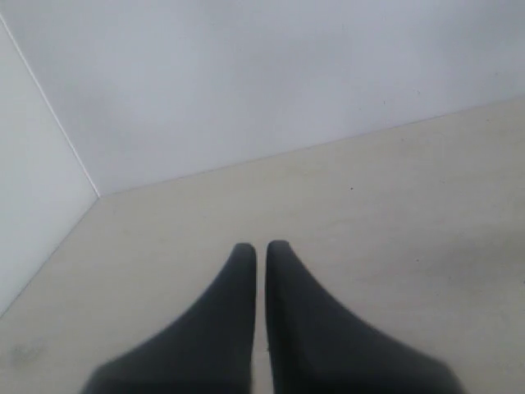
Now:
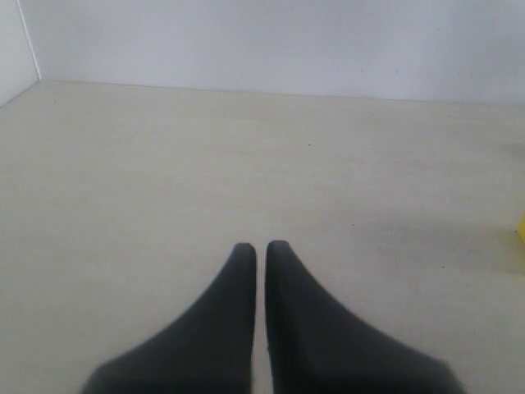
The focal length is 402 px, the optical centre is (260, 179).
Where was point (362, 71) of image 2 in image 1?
[384, 102]
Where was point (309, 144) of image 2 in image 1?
[352, 188]
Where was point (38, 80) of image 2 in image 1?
[97, 197]
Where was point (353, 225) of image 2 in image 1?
[417, 259]
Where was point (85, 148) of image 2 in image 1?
[148, 248]
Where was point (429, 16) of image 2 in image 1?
[432, 34]
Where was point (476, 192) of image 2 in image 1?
out of view
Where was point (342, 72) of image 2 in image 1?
[364, 109]
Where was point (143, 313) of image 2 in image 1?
out of view
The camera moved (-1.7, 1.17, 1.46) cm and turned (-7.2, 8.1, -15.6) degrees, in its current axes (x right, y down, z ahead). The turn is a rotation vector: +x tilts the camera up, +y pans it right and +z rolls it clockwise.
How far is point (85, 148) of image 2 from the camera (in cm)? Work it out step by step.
In image 1: (148, 248)
Lens distortion: small
With the camera's turn undone = (148, 248) rotated by (7.2, -8.1, 15.6) degrees = (77, 158)
Disparity in y = 158 - 148 = 10 px
Pixels from centre = 158 - 179 = -21 px
Depth = (focal length * move down - pixels from centre * move ahead) / disparity = (402 * 1.17 - (-21) * 1.46) / 10 = (470.34 - (-30.66)) / 10 = 501 / 10 = 50.1 cm
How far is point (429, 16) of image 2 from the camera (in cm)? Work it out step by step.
In image 1: (432, 34)
Lens distortion: small
With the camera's turn undone = (432, 34) rotated by (7.2, -8.1, 15.6) degrees = (413, 29)
Disparity in x = 413 - 429 = -16 px
Pixels from centre = 413 - 260 = 153 px
Depth = (focal length * move right - pixels from centre * move ahead) / disparity = (402 * (-1.7) - 153 * 1.46) / (-16) = (-683.4 - 223.38) / (-16) = -906.78 / (-16) = 56.7 cm
